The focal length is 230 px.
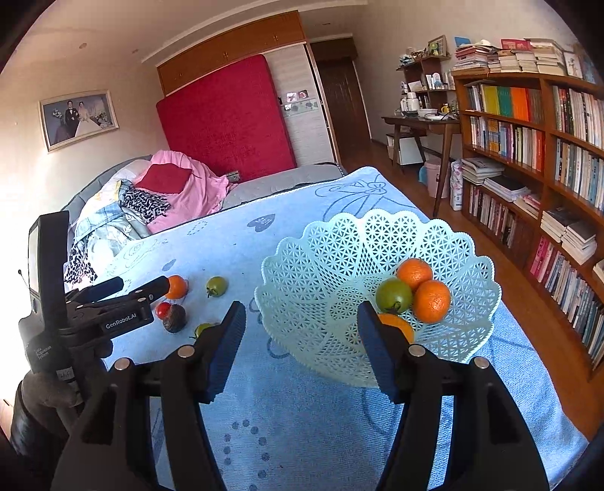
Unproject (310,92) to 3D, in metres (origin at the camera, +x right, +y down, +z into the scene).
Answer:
(0.169, -2.247, 2.818)

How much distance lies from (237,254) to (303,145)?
123.08 inches

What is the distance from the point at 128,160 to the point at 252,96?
68.46 inches

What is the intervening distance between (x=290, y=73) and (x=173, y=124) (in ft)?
6.116

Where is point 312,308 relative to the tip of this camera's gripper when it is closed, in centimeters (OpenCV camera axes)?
(1.2, 2.3, 9.6)

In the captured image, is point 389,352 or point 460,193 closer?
point 389,352

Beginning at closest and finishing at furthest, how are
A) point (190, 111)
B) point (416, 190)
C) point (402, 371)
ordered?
point (402, 371), point (416, 190), point (190, 111)

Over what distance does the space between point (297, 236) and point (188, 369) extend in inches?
12.62

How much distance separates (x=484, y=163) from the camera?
1.131 meters

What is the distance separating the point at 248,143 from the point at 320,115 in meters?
1.122

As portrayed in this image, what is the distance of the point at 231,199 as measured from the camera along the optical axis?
1917 mm

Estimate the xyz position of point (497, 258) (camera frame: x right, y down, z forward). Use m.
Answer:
(1.234, 0.064, 1.055)

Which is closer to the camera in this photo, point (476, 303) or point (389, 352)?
point (389, 352)

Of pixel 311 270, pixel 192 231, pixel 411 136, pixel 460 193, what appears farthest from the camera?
pixel 411 136

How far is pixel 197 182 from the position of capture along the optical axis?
1840 mm

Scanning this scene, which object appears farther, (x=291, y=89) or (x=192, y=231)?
(x=291, y=89)

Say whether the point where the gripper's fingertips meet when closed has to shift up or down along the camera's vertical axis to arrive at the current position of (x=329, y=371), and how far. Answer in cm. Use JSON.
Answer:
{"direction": "down", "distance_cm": 4.1}

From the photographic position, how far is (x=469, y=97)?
1029mm

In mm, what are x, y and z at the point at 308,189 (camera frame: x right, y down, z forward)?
(22, -143, 561)

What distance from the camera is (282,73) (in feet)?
8.535

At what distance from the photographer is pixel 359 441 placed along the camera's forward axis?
0.379 ft

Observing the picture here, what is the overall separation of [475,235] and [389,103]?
2.856 metres

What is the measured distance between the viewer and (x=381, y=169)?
2.901 metres

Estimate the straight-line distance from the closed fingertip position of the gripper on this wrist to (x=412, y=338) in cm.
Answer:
9.7

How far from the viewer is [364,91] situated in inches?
161.67

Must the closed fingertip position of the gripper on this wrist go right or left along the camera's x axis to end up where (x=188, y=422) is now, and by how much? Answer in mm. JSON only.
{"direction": "left", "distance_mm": 31}

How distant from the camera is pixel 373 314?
10.3 centimetres
